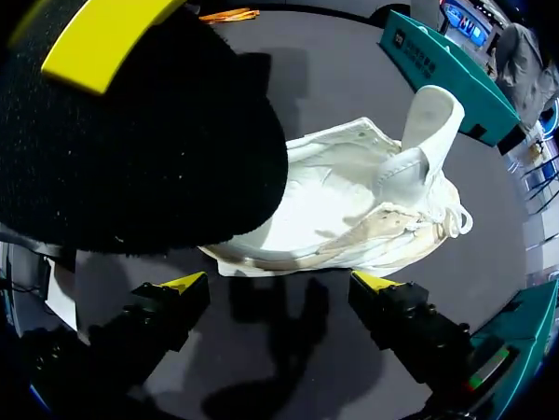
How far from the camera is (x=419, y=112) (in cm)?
7.9

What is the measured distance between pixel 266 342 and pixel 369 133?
0.199 metres

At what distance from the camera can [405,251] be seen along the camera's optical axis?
146 mm

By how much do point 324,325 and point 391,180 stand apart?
15.9cm

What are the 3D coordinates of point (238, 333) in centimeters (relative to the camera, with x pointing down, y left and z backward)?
(12.3, 4.0, -16.6)

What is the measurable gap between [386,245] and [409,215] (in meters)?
0.038

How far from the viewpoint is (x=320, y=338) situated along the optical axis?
16.5cm

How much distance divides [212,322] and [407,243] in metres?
0.197

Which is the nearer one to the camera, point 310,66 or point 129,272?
point 129,272

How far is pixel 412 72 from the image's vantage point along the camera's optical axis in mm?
298

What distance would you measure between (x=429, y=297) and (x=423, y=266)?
43 millimetres

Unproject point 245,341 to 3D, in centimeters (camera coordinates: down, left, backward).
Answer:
(13.0, 3.3, -16.3)

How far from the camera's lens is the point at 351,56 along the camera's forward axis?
0.337m

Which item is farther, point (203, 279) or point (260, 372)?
point (260, 372)

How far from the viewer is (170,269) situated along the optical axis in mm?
184

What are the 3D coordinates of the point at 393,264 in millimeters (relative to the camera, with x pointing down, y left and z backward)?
(50, -103, -153)

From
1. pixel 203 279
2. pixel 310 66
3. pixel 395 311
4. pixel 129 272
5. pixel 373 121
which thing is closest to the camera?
pixel 395 311

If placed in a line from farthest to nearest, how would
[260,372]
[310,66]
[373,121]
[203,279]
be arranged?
[310,66] > [373,121] > [260,372] > [203,279]

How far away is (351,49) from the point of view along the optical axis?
0.355m

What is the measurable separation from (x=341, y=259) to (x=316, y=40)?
20.65 inches

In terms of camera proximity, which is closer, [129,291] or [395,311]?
[395,311]

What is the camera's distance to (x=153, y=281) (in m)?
0.178

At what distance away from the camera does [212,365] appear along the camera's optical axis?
0.151 meters
